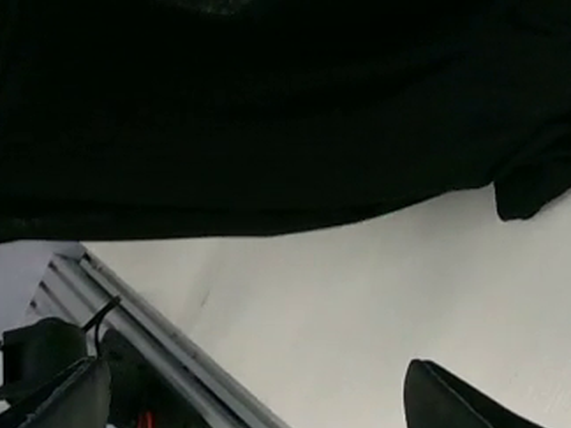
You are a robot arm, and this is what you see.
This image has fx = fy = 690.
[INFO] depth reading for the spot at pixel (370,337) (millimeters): 524
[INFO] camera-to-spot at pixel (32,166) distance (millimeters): 369
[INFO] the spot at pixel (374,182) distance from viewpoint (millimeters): 419
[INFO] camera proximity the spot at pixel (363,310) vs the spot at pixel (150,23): spot at pixel (150,23)
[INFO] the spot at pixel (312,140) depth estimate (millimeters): 407
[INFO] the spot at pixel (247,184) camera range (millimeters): 400
